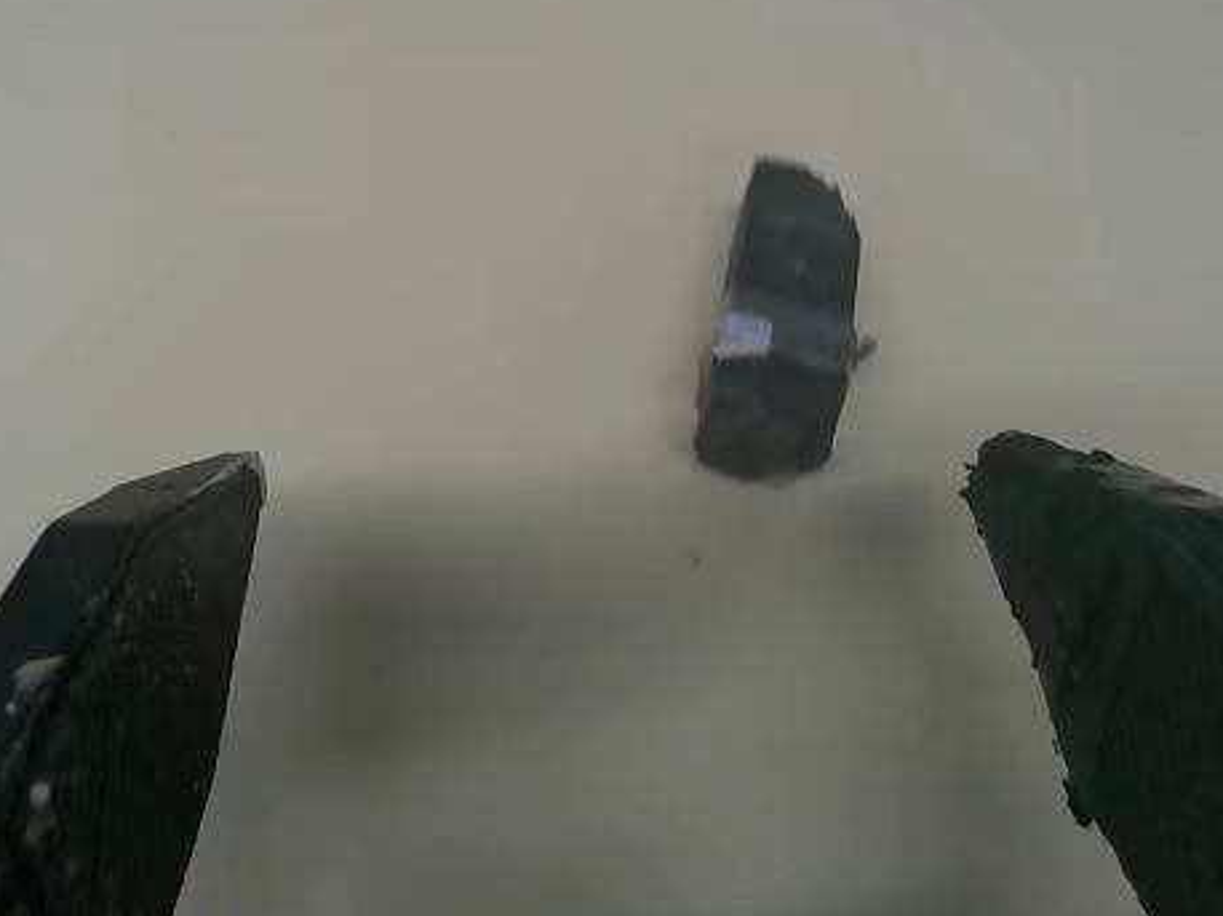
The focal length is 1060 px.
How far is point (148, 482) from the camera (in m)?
0.088
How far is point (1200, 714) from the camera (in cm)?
6.7
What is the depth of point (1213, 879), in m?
0.067
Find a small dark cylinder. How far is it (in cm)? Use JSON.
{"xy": [778, 316], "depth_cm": 12.6}
